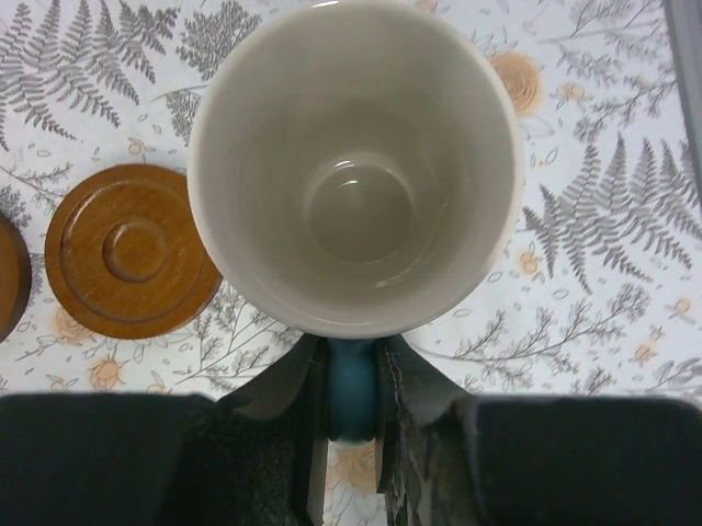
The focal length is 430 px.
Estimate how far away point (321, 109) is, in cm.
13.0
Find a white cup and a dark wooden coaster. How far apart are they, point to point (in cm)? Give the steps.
White cup: at (357, 164), depth ≈ 15.4 cm
Dark wooden coaster: at (133, 273), depth ≈ 26.6 cm
Difference across the image ≈ 14.4 cm
Depth difference = 26.6 - 15.4 = 11.2 cm
Distance = √(difference across the image² + depth difference²) = √(14.4² + 11.2²) = 18.2 cm
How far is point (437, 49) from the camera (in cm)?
10.5
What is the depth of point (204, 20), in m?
0.285
